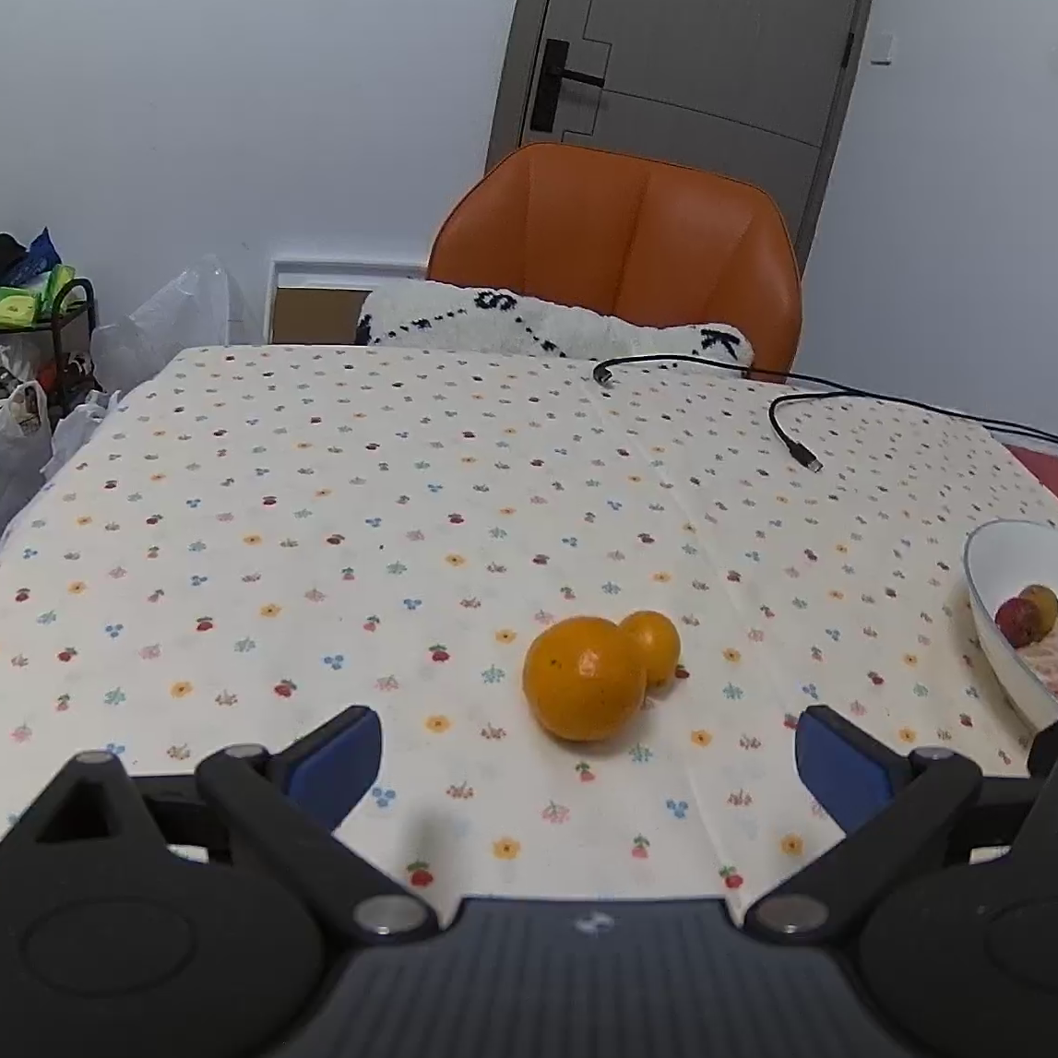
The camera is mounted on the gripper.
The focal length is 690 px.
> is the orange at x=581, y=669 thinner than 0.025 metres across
no
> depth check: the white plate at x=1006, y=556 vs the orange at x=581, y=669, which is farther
the white plate
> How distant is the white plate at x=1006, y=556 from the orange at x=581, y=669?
~10.3 inches
